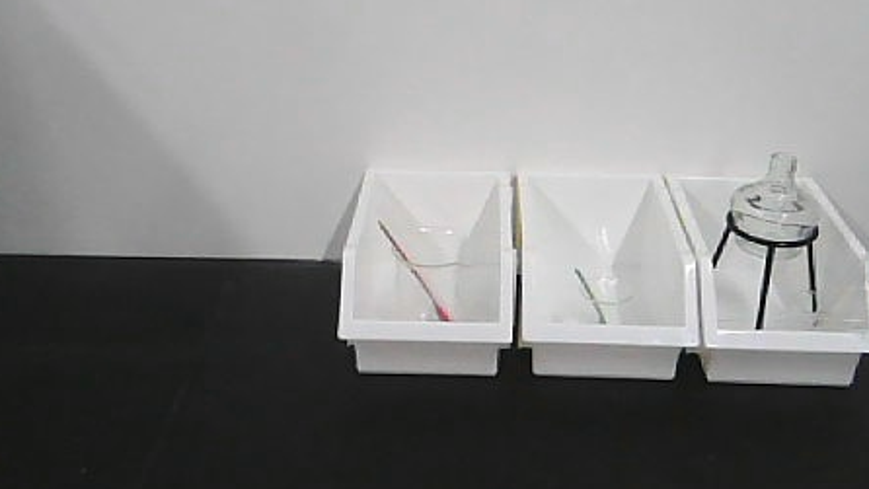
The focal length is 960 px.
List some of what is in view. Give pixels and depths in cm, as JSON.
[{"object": "small beaker in middle bin", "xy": [599, 295], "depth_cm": 98.7}, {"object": "round-bottom glass flask", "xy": [772, 213], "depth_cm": 90.2}, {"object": "black wire tripod stand", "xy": [729, 228], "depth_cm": 101.5}, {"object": "glass beaker in left bin", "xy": [429, 256], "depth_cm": 104.6}]
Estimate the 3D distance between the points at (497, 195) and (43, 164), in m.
0.498
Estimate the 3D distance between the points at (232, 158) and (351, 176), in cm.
12.9
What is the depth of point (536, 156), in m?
1.019
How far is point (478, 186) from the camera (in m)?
1.020
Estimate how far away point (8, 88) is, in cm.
101.2
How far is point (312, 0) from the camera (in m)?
0.956
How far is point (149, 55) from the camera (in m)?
0.988
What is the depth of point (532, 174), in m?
1.019
